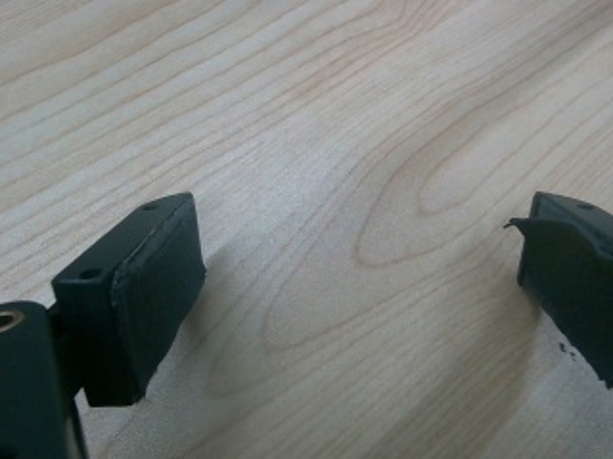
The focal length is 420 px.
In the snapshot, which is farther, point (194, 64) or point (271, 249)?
point (194, 64)

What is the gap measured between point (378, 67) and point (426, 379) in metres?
0.093

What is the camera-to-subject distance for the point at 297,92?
0.126m

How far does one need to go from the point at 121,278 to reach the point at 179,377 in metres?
0.040

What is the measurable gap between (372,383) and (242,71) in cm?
9.9

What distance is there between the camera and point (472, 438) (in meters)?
0.085

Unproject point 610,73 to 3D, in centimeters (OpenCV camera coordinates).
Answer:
(9.6, -4.9, 12.4)

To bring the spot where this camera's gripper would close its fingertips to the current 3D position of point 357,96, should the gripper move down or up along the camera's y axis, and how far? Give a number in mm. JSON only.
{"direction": "up", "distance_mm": 42}

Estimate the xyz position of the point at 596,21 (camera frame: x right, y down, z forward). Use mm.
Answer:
(98, -70, 133)

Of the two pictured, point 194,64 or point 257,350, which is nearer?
point 257,350

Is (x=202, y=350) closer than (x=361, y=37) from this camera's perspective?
Yes

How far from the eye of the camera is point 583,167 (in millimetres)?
111

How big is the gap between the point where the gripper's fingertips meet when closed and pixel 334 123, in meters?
0.036

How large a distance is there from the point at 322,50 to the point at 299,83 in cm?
1.5

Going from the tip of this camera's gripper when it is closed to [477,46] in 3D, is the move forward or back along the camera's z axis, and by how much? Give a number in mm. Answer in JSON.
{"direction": "forward", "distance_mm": 20}

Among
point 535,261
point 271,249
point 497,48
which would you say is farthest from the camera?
point 497,48

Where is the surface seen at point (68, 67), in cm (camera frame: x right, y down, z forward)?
(-7.5, -5.1, 13.5)

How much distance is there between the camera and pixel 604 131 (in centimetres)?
11.5

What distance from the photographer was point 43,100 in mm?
130

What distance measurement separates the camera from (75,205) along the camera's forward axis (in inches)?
4.50

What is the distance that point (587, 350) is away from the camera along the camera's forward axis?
69 millimetres

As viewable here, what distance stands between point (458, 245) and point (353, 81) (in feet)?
0.198

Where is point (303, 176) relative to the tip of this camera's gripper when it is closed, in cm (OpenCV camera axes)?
(-1.8, -1.6, 0.3)

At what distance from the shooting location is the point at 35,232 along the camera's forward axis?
11.2 cm

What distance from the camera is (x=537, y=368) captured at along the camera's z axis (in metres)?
0.090

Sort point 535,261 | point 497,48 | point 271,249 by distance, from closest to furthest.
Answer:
point 535,261 < point 271,249 < point 497,48
